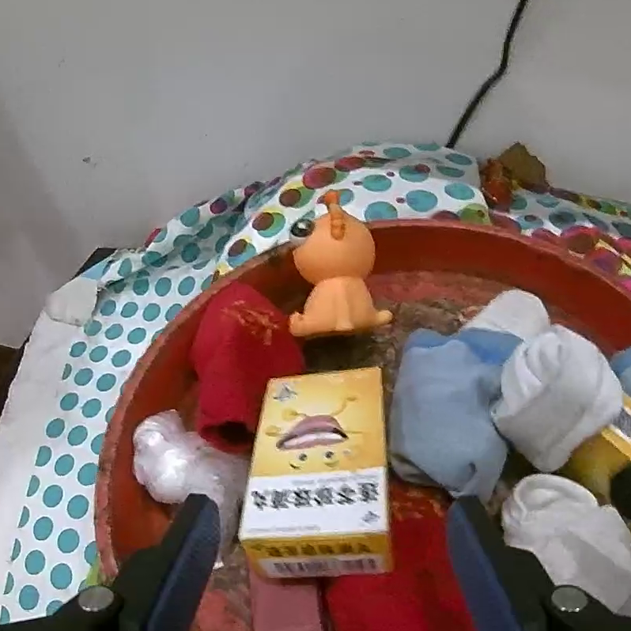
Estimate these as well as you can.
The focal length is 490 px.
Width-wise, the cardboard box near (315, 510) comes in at 2.0 in.
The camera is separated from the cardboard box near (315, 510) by 6.4 in.
